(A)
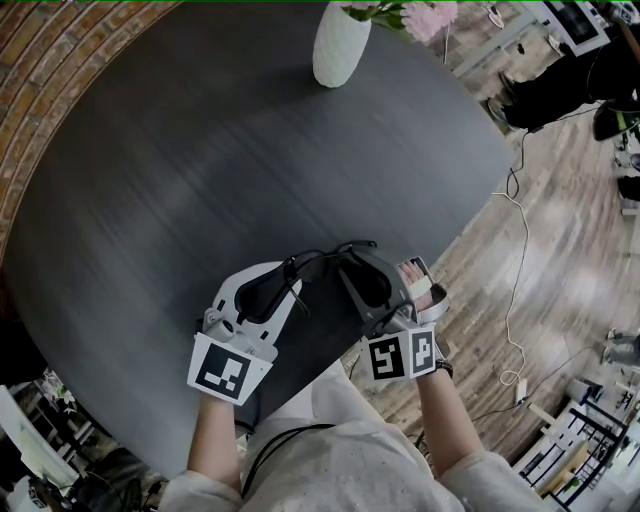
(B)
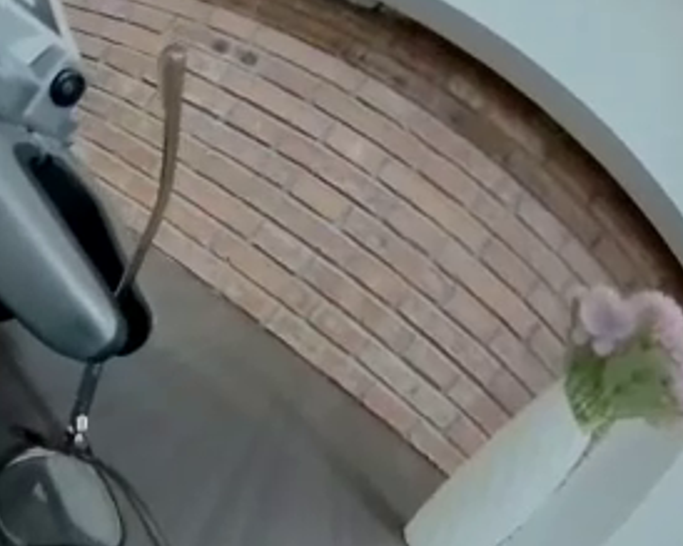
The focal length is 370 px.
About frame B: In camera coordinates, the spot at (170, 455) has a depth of 7.1 inches.
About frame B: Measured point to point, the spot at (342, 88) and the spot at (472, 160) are 11.2 inches apart.
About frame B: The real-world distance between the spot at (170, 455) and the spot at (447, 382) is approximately 26.8 inches.
